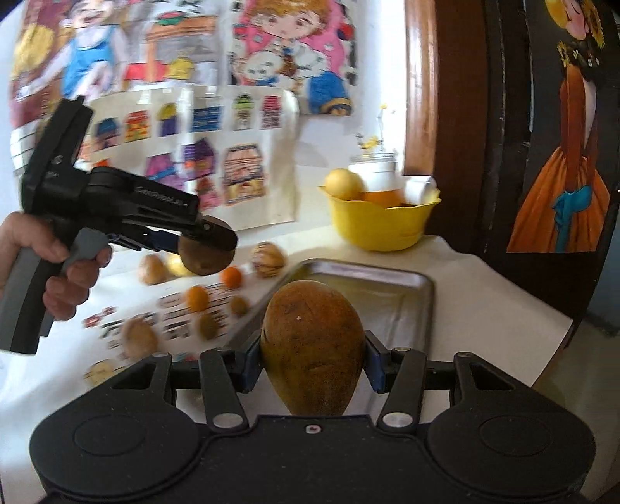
Quick check: is the yellow fruit seen at [343, 184] less than 0.1 m wide? Yes or no?
Answer:
Yes.
The brownish-orange fruit seen at [313, 340] is fixed. To meet it, should the yellow fruit seen at [343, 184] go farther from the camera or closer to the camera? Reply with one of those two words.
Answer:
closer
Which direction on screen, down or up, brings the brownish-orange fruit seen at [313, 340] to the yellow fruit seen at [343, 184]?
Answer:
up
